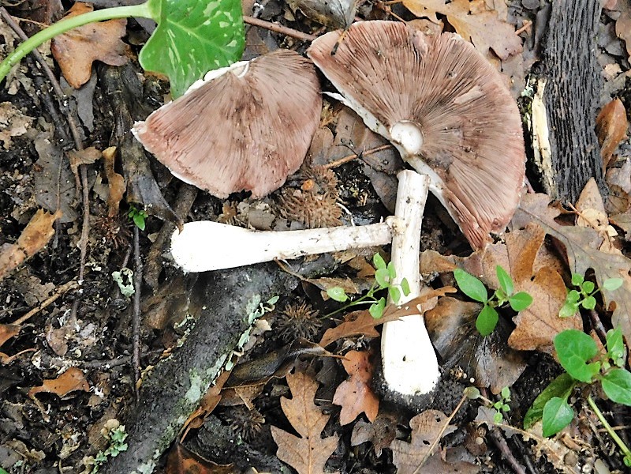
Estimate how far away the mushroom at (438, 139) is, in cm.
57.8
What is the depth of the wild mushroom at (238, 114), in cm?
55.5
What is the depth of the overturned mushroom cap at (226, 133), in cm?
55.5
